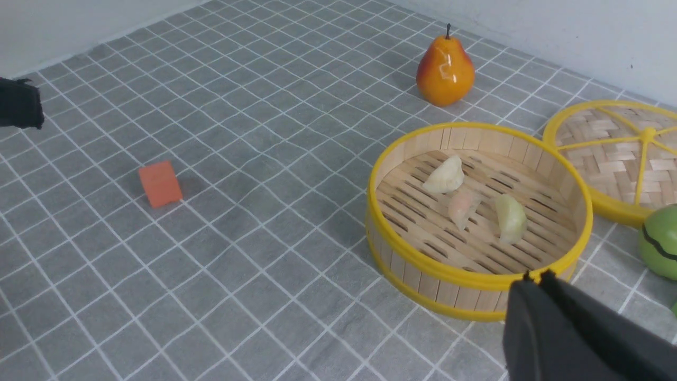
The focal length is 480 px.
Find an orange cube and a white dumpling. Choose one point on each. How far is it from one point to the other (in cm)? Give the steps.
Orange cube: at (158, 178), depth ≈ 54.8 cm
White dumpling: at (445, 179), depth ≈ 54.0 cm
Offset in the image plane ≈ 32.5 cm
Depth offset = 54.8 − 54.0 = 0.8 cm
Straight-line distance = √(offset in the image plane² + depth offset²) = √(32.5² + 0.8²) = 32.5 cm
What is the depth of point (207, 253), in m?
0.524
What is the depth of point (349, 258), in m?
0.513
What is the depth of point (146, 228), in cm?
55.2
